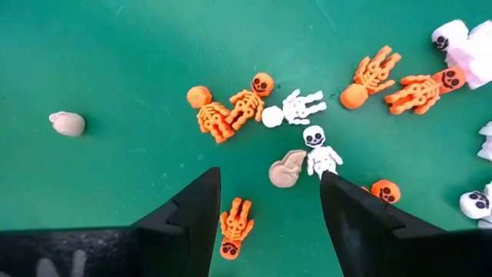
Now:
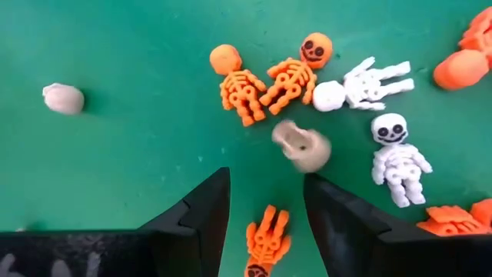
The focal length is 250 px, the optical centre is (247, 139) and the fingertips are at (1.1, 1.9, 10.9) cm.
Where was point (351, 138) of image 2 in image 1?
[290, 144]
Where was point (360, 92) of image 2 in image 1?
[293, 113]
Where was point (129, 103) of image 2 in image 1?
[123, 126]
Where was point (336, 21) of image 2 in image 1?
[275, 64]
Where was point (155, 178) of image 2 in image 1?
[146, 184]
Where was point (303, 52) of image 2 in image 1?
[253, 86]
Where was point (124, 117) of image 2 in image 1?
[119, 137]
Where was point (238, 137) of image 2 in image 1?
[210, 147]
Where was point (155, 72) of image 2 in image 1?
[144, 103]
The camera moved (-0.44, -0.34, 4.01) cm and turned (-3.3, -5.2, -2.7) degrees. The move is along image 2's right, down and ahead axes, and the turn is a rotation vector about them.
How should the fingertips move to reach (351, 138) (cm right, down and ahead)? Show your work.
Match in image 1: (290, 144)
Lens distortion: small
Without the rotation = (290, 144) rotated by (3.3, 5.2, 2.7) degrees = (314, 132)
Shift in x = 314 - 351 = -37 px
Pixels from centre = 314 - 247 = 67 px
Depth = (focal length × move right - pixels from centre × move ahead) / shift = (250 × (-0.44) - 67 × 4.01) / (-37) = (-110 - 268.67) / (-37) = -378.67 / (-37) = 10.2 cm
Right of the camera = (x - centre x) × depth / focal length = (351 - 247) × 10.2 / 250 = 4.2 cm
Down from the camera = (y - centre y) × depth / focal length = (138 - 139) × 10.2 / 250 = 0.0 cm
From the fingertips = (right, down, depth) - fingertips = (4.2, 0.0, 10.2) - (1.1, 1.9, 10.9) = (3.1, -1.9, -0.7) cm
Is that point where the fingertips would close? no
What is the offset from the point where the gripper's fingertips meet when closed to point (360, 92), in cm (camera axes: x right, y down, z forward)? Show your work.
Match in image 1: (293, 113)
Lens distortion: small
Without the rotation = (293, 113) rotated by (3.3, 5.2, 2.7) degrees = (319, 100)
Shift in x = 319 - 360 = -41 px
Pixels from centre = 319 - 247 = 72 px
Depth = (focal length × move right - pixels from centre × move ahead) / shift = (250 × (-0.44) - 72 × 4.01) / (-41) = (-110 - 288.72) / (-41) = -398.72 / (-41) = 9.7 cm
Right of the camera = (x - centre x) × depth / focal length = (360 - 247) × 9.7 / 250 = 4.4 cm
Down from the camera = (y - centre y) × depth / focal length = (92 - 139) × 9.7 / 250 = -1.8 cm
From the fingertips = (right, down, depth) - fingertips = (4.4, -1.8, 9.7) - (1.1, 1.9, 10.9) = (3.3, -3.7, -1.2) cm
Is that point where the fingertips would close? no
